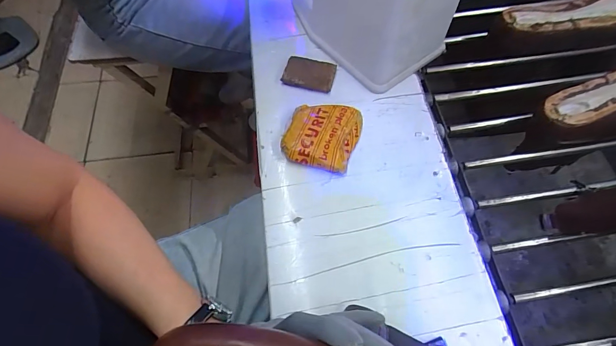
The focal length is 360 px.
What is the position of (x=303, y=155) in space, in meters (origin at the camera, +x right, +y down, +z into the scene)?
(-0.005, -0.021, 0.428)

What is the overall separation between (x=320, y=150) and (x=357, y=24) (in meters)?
0.166

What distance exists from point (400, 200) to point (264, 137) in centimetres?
18.8

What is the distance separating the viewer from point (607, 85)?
469 mm

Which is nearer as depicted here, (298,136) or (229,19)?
(298,136)

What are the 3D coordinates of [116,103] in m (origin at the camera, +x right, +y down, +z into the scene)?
(-0.877, -0.320, 1.626)

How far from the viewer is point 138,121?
165.4 cm

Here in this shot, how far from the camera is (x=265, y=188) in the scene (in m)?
0.427

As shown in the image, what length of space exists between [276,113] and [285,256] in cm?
19.6

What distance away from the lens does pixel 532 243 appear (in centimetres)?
43.1

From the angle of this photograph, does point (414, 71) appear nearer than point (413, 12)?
No

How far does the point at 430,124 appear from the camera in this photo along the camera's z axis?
46.7 centimetres

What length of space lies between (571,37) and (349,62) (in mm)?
349

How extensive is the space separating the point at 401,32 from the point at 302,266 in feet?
0.948

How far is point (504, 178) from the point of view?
2.122 ft

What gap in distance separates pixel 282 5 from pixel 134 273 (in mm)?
465

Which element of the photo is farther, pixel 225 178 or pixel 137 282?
pixel 225 178

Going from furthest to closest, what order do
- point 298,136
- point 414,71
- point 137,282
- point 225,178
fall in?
point 225,178 → point 414,71 → point 298,136 → point 137,282

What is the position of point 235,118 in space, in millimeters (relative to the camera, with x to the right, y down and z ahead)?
(-215, -163, 1056)

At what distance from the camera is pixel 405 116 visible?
470 millimetres

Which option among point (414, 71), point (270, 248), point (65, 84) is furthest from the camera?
point (65, 84)

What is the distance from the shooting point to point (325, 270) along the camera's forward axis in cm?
38.0

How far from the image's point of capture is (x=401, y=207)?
0.412m
